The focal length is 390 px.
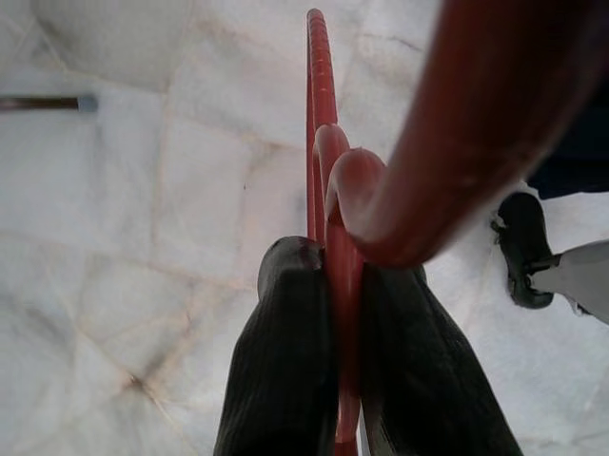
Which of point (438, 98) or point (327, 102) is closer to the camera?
point (438, 98)

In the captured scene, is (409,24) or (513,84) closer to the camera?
(513,84)

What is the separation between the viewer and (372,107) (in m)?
0.632

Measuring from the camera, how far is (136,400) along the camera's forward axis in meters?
0.705

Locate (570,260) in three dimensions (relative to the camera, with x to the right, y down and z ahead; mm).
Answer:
(320, 40, 474)

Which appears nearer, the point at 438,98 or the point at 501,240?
the point at 438,98

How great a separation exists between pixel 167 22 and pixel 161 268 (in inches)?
15.94

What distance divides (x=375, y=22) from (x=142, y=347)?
0.681 metres

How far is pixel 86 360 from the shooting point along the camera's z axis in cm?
70.1

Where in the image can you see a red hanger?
[320, 113]

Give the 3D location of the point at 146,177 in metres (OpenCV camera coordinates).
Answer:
(-0.274, -0.085, 0.653)

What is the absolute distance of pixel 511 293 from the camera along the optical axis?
662mm

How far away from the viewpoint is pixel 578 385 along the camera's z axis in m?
0.704

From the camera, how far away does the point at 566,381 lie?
0.703 m

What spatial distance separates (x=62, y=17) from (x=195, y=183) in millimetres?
334

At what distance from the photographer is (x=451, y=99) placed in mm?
72

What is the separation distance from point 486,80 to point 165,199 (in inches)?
25.71

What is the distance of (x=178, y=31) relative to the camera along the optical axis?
61.9 cm
